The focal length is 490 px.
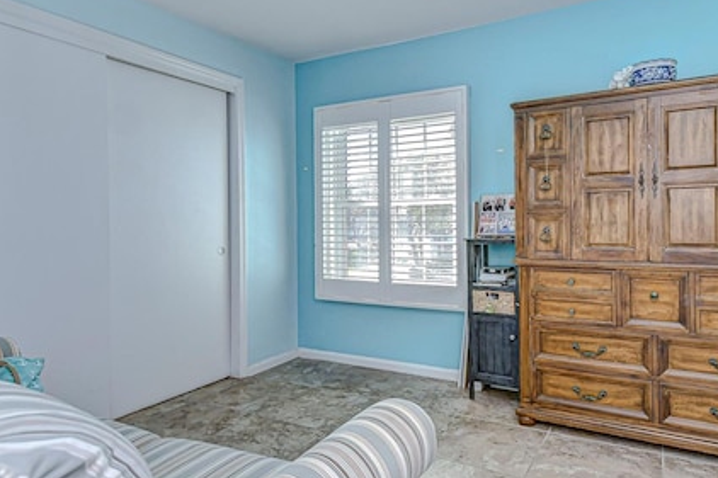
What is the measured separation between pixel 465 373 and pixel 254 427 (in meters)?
1.44

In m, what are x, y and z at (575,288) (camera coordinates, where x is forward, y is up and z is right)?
(2.58, -0.27, 1.19)

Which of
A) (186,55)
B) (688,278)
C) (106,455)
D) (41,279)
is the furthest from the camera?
(186,55)

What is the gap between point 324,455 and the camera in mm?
1110

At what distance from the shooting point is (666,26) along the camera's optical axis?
2.70m

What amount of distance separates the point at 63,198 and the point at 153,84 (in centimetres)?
96

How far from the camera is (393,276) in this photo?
385cm

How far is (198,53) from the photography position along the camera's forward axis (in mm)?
3474

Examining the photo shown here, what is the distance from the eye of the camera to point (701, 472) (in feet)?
7.10

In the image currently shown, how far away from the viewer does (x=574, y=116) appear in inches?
100

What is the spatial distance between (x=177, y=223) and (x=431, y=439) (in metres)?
2.68

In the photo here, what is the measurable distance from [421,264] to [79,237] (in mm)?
2204

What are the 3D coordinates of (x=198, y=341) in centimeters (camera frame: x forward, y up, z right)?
(368, -72, -113)

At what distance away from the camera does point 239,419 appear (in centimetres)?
310

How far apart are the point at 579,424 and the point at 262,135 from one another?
304 centimetres

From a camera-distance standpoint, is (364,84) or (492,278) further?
(364,84)

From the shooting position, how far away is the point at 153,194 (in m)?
3.34

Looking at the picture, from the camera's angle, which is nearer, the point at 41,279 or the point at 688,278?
the point at 688,278

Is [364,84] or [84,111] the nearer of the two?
[84,111]

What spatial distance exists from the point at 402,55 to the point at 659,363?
2.76 metres

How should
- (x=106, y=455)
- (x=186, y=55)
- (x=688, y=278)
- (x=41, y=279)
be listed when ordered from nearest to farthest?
1. (x=106, y=455)
2. (x=688, y=278)
3. (x=41, y=279)
4. (x=186, y=55)

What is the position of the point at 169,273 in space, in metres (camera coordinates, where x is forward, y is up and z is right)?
(3.46, -0.22, -1.26)

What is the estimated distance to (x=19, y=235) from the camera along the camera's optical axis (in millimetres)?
2652
